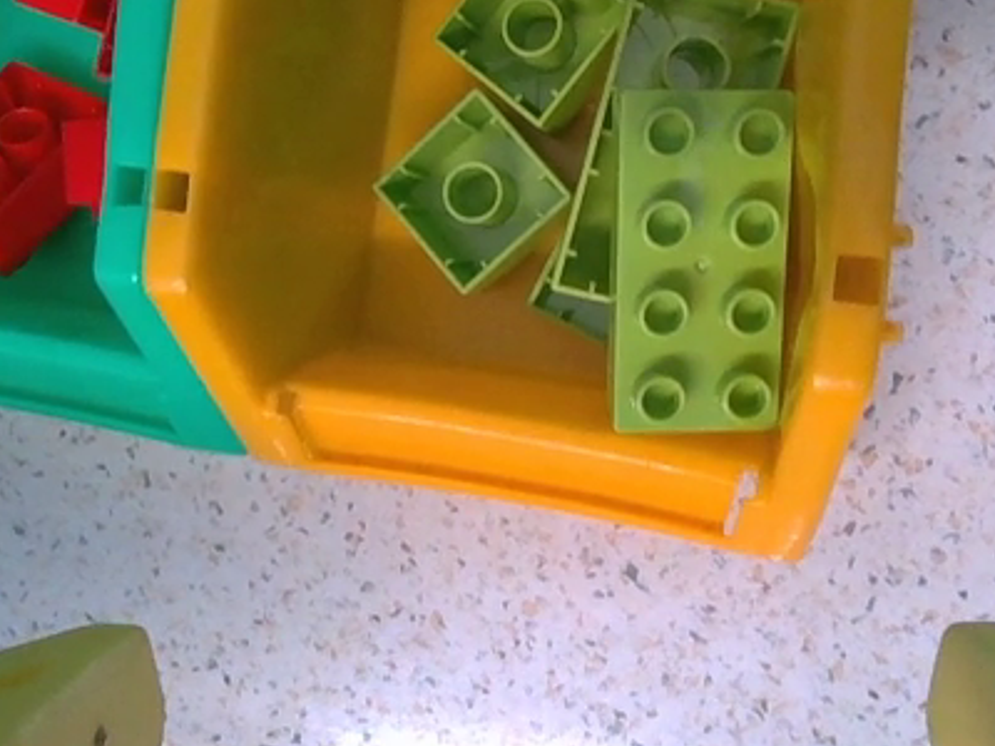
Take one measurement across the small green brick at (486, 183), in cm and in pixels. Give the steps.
True size ~ 3.1 cm
Opposite edges: (420, 241), (529, 147)
Apparent size = sqrt((529 - 420)**2 + (241 - 147)**2) = 144 px
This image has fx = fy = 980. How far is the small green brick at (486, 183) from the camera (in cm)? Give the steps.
Distance from the camera = focal length * true size / apparent size = 980 * 3.1 / 144 = 21.1 cm
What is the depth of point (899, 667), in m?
0.216
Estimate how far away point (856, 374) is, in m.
0.143
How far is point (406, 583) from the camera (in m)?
0.244
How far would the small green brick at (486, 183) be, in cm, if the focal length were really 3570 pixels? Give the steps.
Distance from the camera = focal length * true size / apparent size = 3570 * 3.1 / 144 = 76.9 cm
